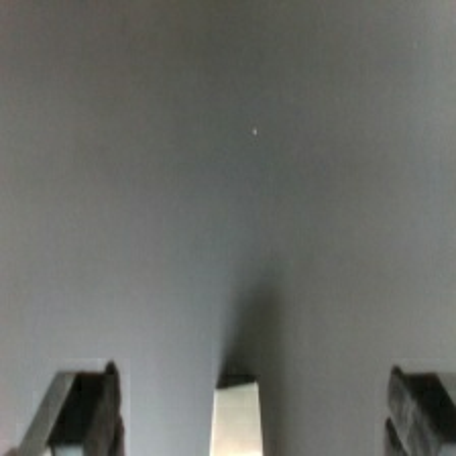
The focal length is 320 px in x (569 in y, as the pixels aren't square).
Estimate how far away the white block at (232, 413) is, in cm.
14.2
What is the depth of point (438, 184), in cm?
14.0
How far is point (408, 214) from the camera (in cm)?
14.2
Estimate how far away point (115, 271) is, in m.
0.150
